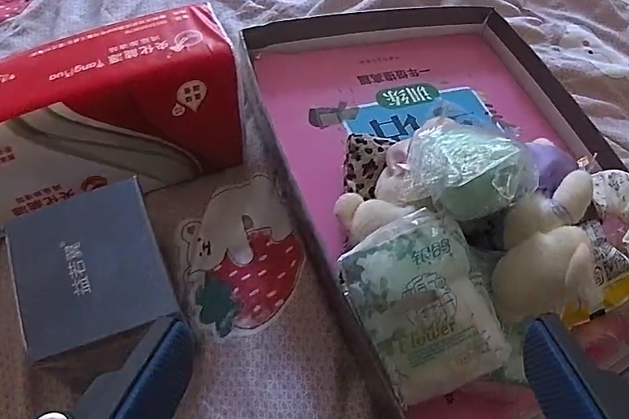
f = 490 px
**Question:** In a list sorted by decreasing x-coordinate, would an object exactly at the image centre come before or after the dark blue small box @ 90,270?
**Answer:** Before

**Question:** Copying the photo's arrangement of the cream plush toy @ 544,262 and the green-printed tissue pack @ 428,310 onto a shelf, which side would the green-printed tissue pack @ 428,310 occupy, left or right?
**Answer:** Left

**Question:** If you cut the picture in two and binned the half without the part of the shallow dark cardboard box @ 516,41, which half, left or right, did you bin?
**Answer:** Left

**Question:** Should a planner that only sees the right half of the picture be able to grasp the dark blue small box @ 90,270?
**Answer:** No

